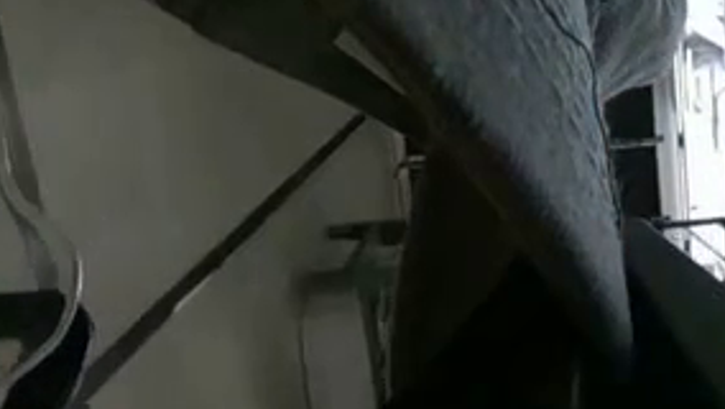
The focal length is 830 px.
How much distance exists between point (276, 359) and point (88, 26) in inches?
66.30

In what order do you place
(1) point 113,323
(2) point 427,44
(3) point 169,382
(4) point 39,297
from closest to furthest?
(2) point 427,44, (4) point 39,297, (1) point 113,323, (3) point 169,382

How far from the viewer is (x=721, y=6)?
423.7 centimetres

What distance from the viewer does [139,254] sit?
2.491 meters

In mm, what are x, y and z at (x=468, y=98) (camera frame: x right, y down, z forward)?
(9, -9, 72)

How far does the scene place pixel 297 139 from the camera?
386.0 centimetres

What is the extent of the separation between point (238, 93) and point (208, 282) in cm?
72.0

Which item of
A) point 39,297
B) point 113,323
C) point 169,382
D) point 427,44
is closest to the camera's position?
point 427,44

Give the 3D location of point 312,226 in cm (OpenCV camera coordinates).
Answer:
(-21.3, 9.3, 402.4)

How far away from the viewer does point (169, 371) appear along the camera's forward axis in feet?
8.671

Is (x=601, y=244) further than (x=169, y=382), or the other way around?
(x=169, y=382)

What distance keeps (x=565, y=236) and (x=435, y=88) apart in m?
0.018

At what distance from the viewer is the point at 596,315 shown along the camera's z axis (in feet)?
0.248

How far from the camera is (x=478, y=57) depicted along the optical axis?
0.074 metres

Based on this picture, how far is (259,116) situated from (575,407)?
336.2 centimetres

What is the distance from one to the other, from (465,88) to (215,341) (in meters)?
2.960

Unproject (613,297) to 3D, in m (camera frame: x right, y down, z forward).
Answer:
(0.023, 0.009, 0.076)

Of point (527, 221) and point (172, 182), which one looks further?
point (172, 182)

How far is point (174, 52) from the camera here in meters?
2.726

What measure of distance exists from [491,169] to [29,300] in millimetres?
461

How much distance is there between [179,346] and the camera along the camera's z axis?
2718 millimetres

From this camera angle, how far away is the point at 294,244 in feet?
12.406
